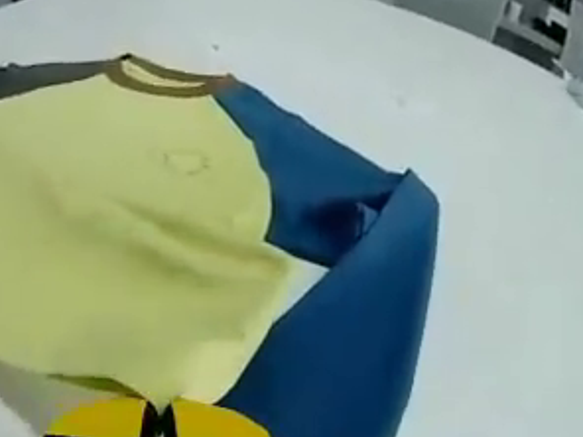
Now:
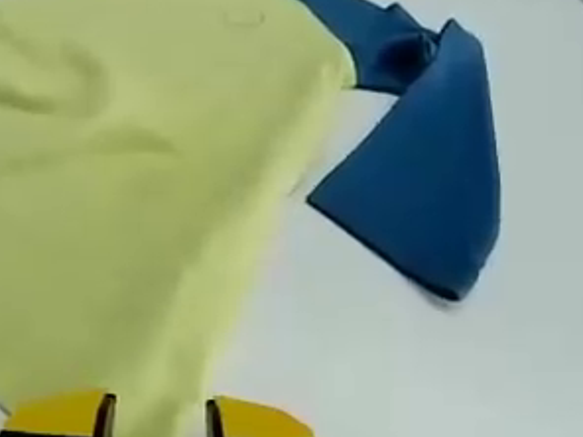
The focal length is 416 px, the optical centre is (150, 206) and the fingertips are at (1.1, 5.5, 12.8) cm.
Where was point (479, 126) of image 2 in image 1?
[409, 312]
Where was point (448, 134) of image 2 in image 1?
[374, 320]
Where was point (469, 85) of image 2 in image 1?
[409, 260]
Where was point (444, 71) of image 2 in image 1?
[382, 242]
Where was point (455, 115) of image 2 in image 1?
[386, 297]
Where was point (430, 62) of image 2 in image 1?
[364, 234]
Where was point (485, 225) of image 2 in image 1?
[395, 417]
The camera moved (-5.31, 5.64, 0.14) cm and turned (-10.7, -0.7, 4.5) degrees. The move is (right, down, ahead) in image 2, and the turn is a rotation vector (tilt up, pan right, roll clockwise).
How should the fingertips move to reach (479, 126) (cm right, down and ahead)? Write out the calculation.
Match in image 1: (409, 312)
Lens distortion: too large to triangulate
Depth ~ 18.9 cm
Right of the camera ~ 19.8 cm
Down from the camera ~ -4.8 cm
Offset = (right, down, depth) - fingertips = (19.8, -4.8, 18.9) - (1.1, 5.5, 12.8) = (18.7, -10.3, 6.1) cm
Between the fingers? no
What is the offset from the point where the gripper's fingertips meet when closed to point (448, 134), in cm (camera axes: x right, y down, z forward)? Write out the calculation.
Match in image 1: (374, 320)
Lens distortion: too large to triangulate
Depth ~ 19.1 cm
Right of the camera ~ 17.0 cm
Down from the camera ~ -4.1 cm
Offset = (right, down, depth) - fingertips = (17.0, -4.1, 19.1) - (1.1, 5.5, 12.8) = (15.9, -9.6, 6.3) cm
Between the fingers? no
